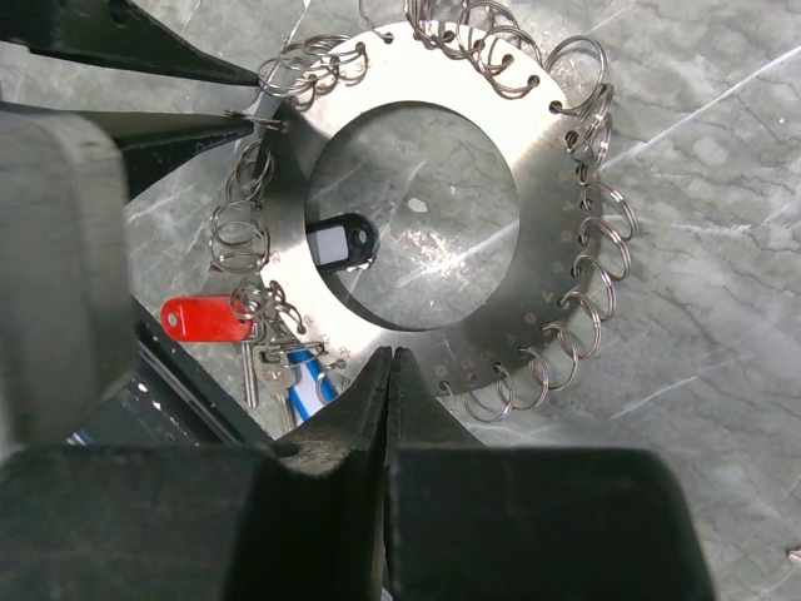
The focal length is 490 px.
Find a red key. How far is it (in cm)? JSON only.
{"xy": [190, 318], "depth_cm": 22.2}
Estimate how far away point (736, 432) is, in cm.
16.1
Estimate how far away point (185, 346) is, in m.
0.248
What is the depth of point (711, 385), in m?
0.161
